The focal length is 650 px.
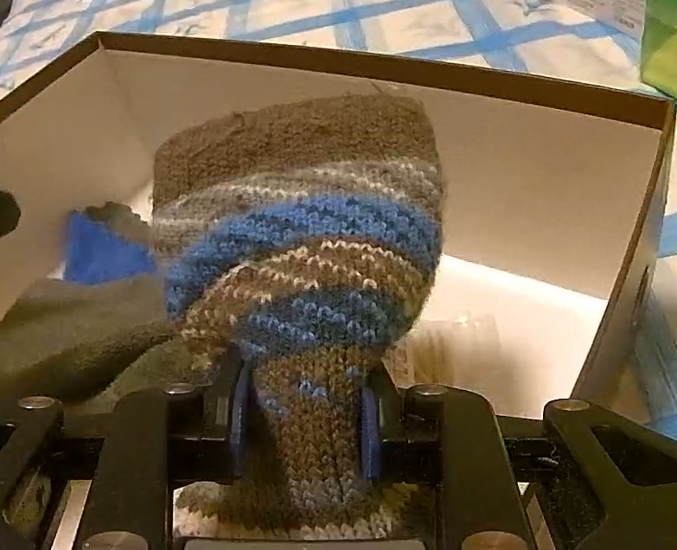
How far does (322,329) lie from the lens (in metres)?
0.126

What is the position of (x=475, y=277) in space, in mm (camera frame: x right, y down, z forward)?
(70, 2, 324)

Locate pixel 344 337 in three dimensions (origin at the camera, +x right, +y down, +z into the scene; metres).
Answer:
(0.001, 0.012, 0.126)

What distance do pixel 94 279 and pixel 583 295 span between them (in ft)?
0.900

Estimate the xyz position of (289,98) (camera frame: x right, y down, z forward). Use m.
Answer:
(-0.024, -0.088, 0.314)

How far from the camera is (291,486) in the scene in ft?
0.404

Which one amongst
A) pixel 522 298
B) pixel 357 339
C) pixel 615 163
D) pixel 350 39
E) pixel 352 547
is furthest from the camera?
pixel 350 39

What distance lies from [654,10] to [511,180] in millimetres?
213

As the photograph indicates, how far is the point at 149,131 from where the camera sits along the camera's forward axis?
1.369 ft

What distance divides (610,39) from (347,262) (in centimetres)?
43.3

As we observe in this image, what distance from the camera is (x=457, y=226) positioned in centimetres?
31.4

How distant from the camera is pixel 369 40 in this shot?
53.2cm

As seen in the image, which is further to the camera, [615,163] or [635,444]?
[615,163]

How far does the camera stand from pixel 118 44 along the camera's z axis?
1.216 feet

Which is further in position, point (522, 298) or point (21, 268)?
point (21, 268)

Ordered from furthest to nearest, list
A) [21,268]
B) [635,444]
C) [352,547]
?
[21,268] → [635,444] → [352,547]

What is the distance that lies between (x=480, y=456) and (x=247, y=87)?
27.8cm

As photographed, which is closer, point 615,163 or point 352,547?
point 352,547

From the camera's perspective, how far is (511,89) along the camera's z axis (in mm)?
241

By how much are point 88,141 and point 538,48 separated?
33.9cm

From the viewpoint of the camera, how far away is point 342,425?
0.122 metres

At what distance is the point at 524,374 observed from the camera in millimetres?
281

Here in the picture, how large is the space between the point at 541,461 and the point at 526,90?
0.584 ft
